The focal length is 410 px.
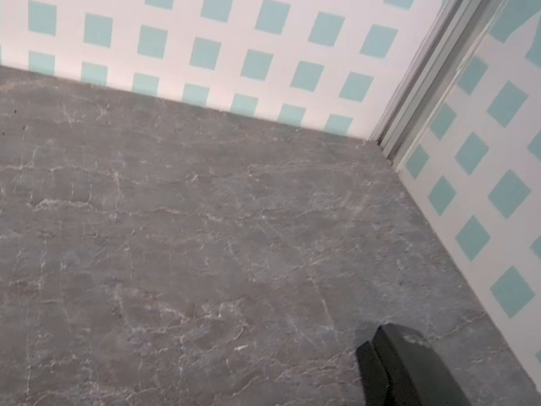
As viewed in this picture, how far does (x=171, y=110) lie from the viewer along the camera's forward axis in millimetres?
426

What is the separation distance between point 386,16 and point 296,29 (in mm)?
97

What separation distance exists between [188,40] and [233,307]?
312mm

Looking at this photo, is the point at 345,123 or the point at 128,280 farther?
the point at 345,123

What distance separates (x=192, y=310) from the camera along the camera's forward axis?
250 millimetres

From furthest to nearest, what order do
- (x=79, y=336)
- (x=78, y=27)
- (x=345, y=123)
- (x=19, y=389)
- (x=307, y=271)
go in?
(x=345, y=123) → (x=78, y=27) → (x=307, y=271) → (x=79, y=336) → (x=19, y=389)

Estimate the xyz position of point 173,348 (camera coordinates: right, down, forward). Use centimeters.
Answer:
(-5.5, 7.7, 22.6)

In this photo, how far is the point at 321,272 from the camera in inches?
12.65

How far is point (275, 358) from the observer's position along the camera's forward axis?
250 mm

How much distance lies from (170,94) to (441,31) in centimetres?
29.8

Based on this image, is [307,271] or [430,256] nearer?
[307,271]

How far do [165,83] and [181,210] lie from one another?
22.5 cm

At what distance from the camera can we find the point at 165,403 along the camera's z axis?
7.97 inches

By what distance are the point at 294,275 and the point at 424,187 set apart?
26.0 cm

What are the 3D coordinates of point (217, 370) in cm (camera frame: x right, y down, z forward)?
(-3.1, 8.7, 22.8)

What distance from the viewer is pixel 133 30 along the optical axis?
439 millimetres

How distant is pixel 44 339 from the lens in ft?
0.643

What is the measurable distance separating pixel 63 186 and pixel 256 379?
0.609 ft

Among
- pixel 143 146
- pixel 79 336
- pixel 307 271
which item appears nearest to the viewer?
pixel 79 336

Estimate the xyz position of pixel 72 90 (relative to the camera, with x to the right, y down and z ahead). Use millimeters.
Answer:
(-202, -109, 388)

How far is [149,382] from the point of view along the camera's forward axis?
0.206 meters

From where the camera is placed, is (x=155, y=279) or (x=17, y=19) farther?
(x=17, y=19)

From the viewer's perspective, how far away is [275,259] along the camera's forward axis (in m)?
0.312
